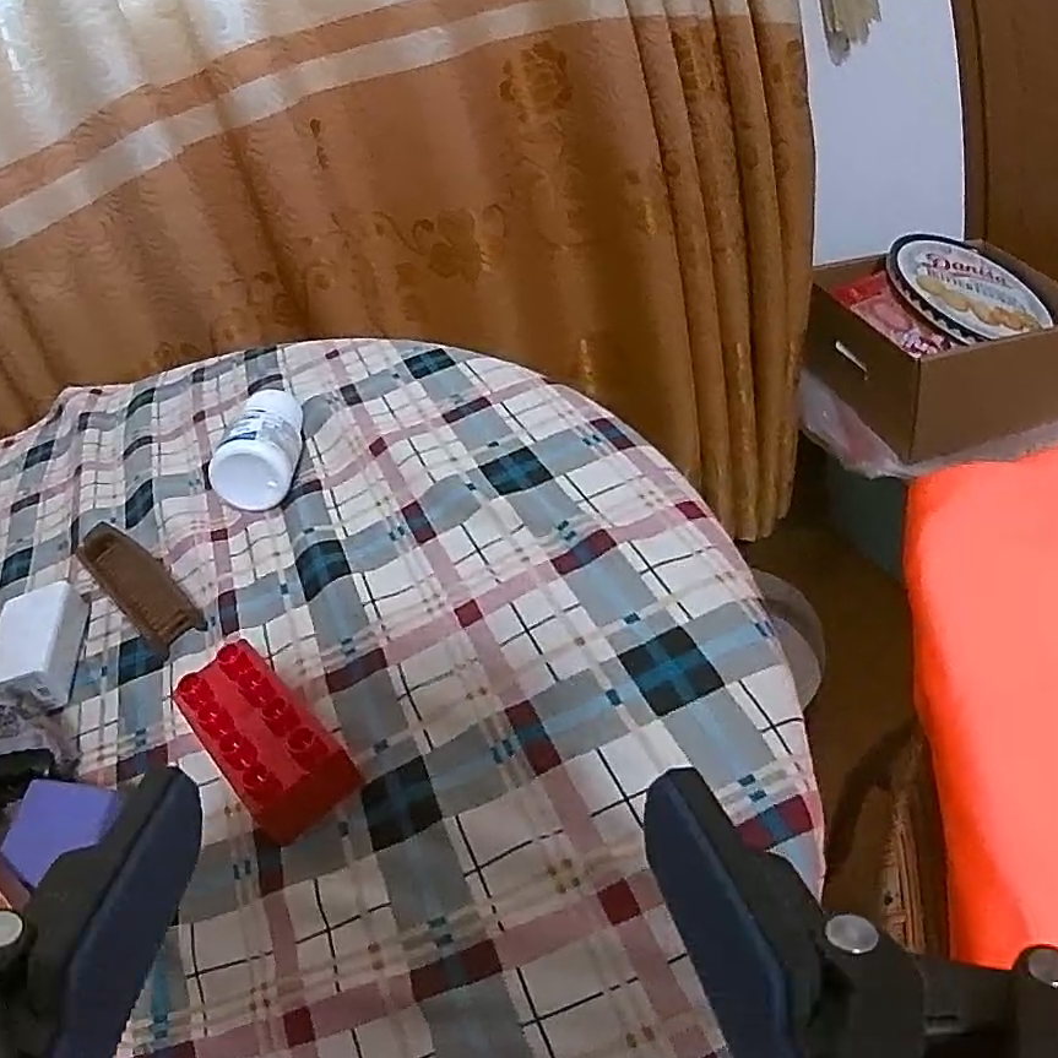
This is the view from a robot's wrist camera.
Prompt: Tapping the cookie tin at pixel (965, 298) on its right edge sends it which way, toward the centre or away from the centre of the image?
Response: toward the centre

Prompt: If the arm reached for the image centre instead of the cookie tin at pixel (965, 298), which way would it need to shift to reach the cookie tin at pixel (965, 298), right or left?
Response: right

